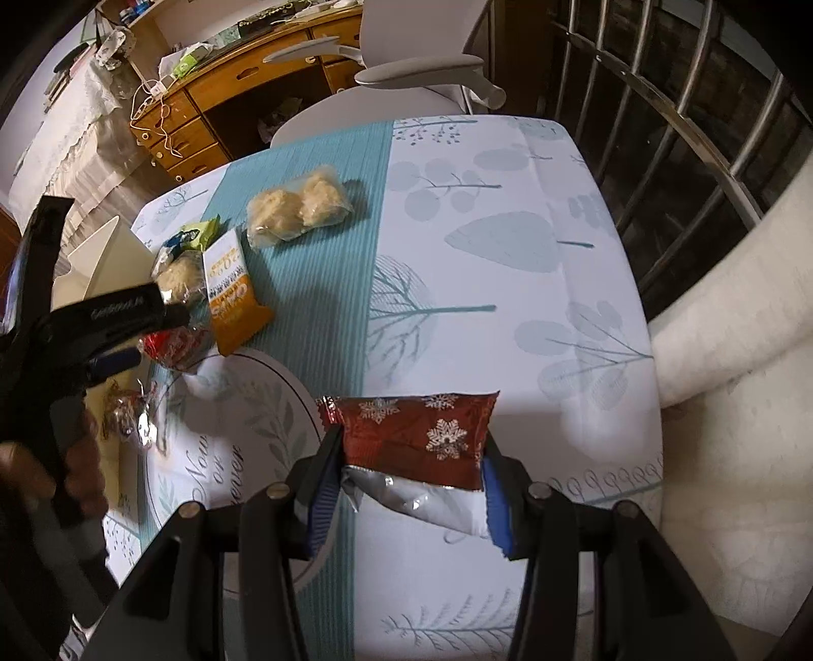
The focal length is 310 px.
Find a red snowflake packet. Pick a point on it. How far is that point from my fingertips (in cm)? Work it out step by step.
Where the fingertips would meet: at (410, 436), depth ≈ 12.9 cm
Red snowflake packet: at (430, 439), depth ≈ 10.3 cm
Ahead = object depth − fingertip depth = 10.3 − 12.9 = -2.6 cm
Right of the fingertips ≈ 0.6 cm
Down from the fingertips ≈ -0.6 cm
Distance = √(ahead² + right² + down²) = √((-2.6)² + 0.6² + (-0.6)²) = 2.7 cm
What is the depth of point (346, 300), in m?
0.22
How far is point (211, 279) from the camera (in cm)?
22.6
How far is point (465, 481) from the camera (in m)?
0.10
